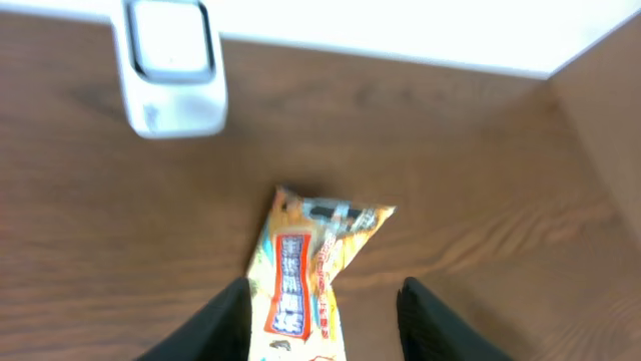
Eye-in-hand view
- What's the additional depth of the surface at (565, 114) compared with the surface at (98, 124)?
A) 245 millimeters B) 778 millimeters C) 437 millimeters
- C
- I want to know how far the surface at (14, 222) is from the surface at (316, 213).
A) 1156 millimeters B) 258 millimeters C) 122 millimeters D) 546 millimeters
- B
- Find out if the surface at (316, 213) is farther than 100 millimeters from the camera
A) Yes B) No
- A
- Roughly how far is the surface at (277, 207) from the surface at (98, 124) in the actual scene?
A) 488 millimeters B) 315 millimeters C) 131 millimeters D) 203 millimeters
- D
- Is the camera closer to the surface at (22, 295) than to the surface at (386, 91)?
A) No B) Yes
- B
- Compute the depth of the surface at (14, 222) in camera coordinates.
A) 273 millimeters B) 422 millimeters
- A
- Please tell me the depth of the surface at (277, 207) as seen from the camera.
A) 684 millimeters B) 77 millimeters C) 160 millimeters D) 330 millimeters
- D
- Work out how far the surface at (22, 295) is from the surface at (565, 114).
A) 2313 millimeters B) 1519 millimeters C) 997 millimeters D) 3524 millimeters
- C
